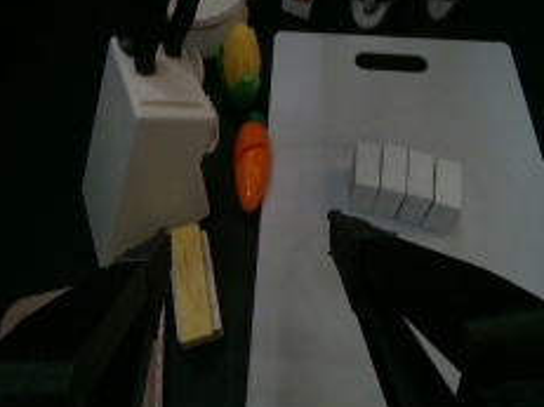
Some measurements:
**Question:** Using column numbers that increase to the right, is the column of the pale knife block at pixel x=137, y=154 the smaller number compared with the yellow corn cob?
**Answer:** yes

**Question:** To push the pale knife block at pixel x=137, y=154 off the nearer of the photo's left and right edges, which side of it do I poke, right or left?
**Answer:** right

